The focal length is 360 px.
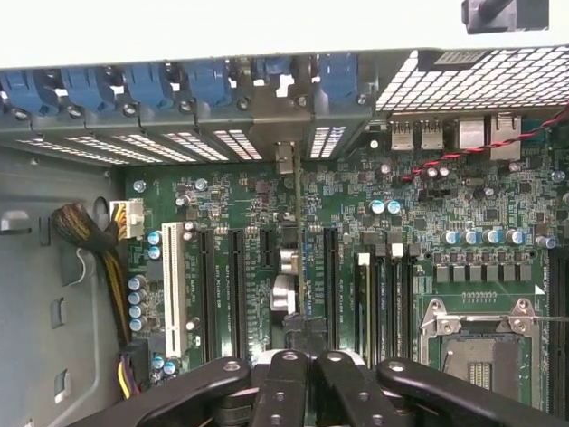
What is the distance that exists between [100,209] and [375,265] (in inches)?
7.01

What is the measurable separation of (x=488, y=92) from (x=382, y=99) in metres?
0.049

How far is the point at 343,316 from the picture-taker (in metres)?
0.232

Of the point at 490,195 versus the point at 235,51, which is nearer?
the point at 235,51

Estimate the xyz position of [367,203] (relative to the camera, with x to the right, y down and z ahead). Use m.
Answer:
(0.054, -0.007, 0.231)

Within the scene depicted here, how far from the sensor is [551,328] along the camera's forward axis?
0.739ft

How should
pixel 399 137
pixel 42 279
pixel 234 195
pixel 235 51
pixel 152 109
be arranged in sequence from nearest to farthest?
pixel 235 51, pixel 152 109, pixel 42 279, pixel 399 137, pixel 234 195

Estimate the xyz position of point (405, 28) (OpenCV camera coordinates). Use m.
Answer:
(0.028, -0.042, 0.081)

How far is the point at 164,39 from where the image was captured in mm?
83

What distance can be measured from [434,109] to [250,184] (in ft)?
0.387

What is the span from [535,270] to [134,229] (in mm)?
257

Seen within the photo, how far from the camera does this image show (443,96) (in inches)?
6.67

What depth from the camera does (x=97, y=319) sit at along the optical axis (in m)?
0.214

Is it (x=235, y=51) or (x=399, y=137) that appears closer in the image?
(x=235, y=51)

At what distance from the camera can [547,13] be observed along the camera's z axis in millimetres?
81

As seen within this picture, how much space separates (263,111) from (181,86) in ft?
0.097

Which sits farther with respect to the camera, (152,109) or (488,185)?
(488,185)

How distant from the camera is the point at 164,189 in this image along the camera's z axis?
23.7 cm

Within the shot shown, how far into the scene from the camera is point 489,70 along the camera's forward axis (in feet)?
0.452

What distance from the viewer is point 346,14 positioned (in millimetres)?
82

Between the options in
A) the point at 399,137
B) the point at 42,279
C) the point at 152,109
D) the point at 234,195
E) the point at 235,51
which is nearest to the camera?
the point at 235,51

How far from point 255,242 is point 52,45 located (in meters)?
0.166

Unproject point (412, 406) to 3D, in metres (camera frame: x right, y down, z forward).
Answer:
(0.034, 0.052, 0.094)
